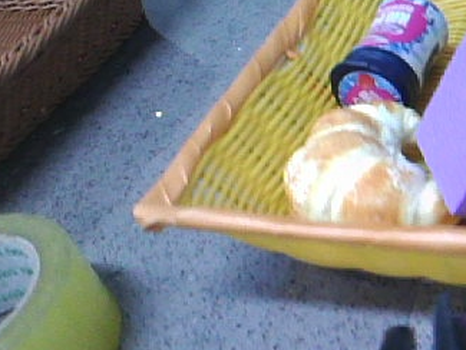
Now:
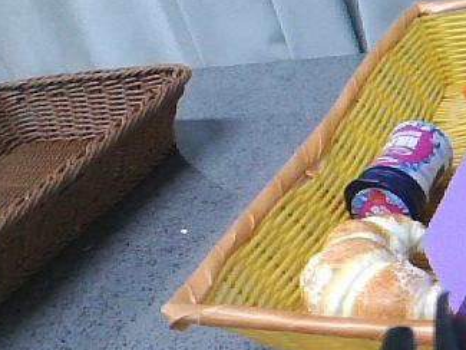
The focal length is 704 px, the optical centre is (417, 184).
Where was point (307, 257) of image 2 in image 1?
[291, 149]
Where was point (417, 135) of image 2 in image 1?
[409, 10]
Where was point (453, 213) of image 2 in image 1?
[451, 104]
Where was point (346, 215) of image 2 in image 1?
[332, 101]
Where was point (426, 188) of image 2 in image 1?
[419, 71]
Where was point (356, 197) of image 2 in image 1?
[342, 81]
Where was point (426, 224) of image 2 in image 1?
[420, 113]
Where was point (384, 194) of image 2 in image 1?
[374, 78]
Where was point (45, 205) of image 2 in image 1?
[3, 88]
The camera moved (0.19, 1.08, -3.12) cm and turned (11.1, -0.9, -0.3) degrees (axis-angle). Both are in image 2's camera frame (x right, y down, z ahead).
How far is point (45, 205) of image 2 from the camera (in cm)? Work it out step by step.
Same point in image 1: (3, 88)
Lens distortion: too large to triangulate
Depth by eye ≈ 47.0 cm
